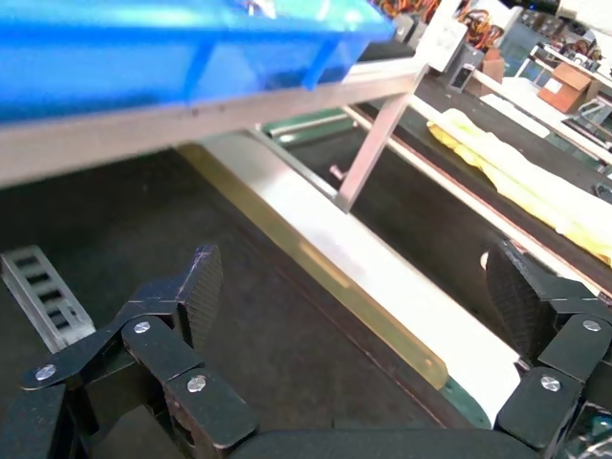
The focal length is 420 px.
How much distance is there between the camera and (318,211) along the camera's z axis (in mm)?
627

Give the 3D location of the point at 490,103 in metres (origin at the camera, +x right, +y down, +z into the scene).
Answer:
(0.622, -0.425, 1.372)

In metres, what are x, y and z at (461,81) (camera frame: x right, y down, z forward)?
(0.527, -0.501, 1.383)

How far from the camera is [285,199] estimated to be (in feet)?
2.02

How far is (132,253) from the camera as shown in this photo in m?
0.43

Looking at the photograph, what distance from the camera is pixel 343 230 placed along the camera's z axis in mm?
621

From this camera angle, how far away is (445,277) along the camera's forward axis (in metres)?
1.23

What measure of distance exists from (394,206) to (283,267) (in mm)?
906

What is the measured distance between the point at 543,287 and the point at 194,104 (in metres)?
0.25

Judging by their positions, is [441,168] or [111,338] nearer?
[111,338]

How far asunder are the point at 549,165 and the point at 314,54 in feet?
3.44

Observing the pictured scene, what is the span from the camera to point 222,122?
1.089 feet

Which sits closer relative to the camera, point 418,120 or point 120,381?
point 120,381

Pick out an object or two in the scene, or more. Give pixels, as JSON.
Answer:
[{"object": "container", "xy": [133, 67]}]

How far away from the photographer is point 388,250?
24.66 inches

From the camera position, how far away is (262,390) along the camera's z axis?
1.259 ft

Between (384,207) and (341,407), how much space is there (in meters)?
0.98

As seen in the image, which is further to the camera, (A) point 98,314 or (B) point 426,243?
(B) point 426,243
